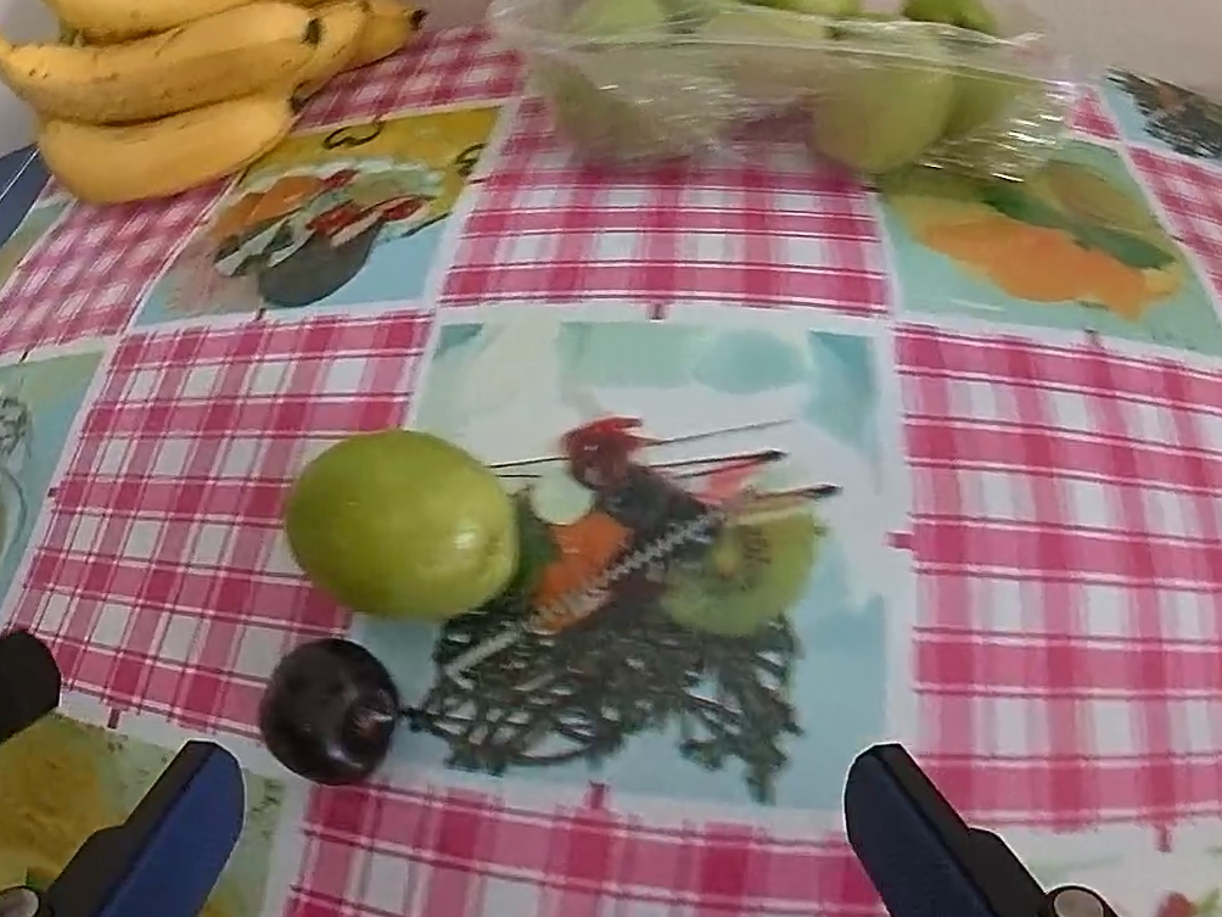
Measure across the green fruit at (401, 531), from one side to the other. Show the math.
True span ≈ 3.7 cm
Edges: (401, 430), (401, 616)
Span in the image = 616 - 430 = 186 px
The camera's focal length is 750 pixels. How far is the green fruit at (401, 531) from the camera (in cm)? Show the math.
Depth = focal length * true span / span in the image = 750 * 3.7 / 186 = 14.9 cm
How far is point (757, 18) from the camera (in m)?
0.162
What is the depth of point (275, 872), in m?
0.143
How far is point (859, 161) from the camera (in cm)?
19.1
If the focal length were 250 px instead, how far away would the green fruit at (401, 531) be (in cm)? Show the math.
Depth = focal length * true span / span in the image = 250 * 3.7 / 186 = 5.0 cm
